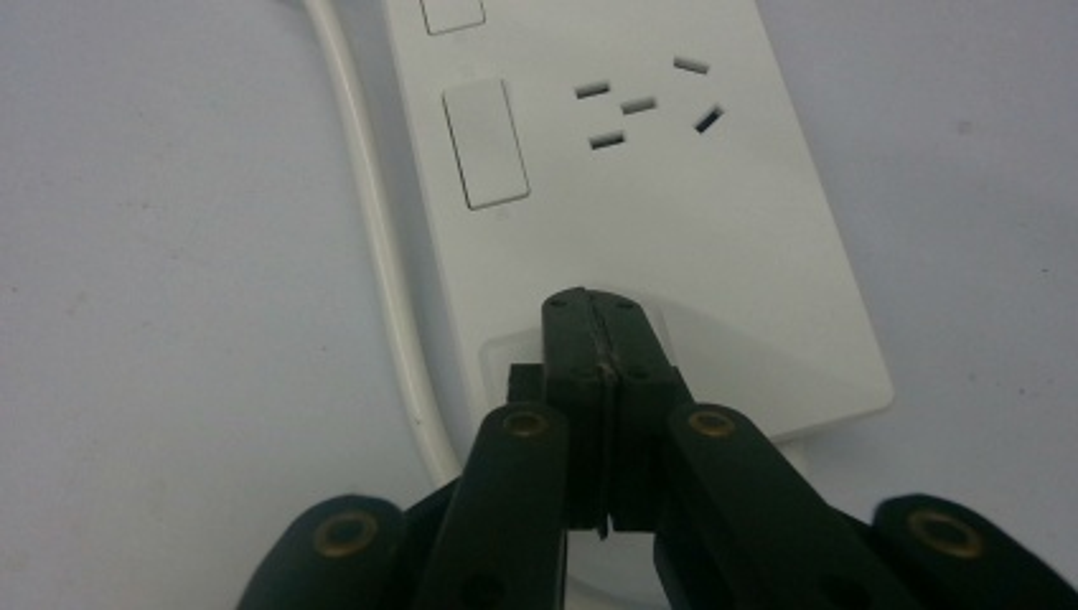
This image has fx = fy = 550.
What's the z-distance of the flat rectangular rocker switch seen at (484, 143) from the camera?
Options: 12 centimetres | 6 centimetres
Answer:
12 centimetres
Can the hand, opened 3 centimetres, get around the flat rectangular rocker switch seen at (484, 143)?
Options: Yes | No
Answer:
Yes
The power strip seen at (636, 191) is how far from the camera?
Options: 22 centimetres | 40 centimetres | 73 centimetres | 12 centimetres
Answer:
12 centimetres
